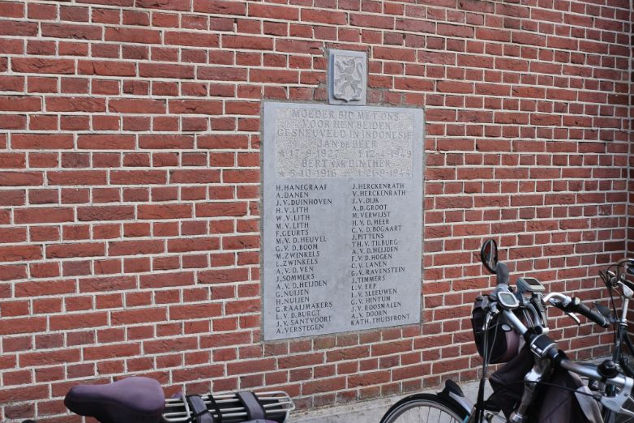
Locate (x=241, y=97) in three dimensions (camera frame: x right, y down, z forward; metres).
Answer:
(-0.42, -0.63, 3.77)

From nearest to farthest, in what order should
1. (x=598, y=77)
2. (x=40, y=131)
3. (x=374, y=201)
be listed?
(x=40, y=131) < (x=374, y=201) < (x=598, y=77)

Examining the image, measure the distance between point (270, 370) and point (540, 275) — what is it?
6.80 ft

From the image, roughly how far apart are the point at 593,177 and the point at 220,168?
111 inches

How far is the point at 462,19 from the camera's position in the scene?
4.36 m

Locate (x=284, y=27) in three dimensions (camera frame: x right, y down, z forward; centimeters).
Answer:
(-19, -104, 385)

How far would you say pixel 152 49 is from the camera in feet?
11.7

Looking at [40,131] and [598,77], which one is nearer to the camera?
[40,131]

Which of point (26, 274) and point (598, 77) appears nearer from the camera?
point (26, 274)

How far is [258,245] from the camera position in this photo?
3.86 metres

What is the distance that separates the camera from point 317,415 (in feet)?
13.2

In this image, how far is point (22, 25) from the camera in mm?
3317

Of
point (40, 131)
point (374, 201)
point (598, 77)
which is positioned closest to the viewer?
point (40, 131)

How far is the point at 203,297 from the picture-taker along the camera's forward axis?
3.76 m

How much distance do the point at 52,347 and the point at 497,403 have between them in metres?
2.16

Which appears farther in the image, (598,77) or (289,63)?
(598,77)

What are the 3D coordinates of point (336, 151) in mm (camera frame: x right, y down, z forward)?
(118, -352, 4013)

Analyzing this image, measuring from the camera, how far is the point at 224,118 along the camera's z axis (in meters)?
3.73

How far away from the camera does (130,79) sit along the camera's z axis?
353 cm

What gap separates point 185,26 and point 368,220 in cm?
154

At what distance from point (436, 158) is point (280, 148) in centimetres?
107

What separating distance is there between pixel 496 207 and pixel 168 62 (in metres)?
2.34

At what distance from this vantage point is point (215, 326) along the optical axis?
3.80 m
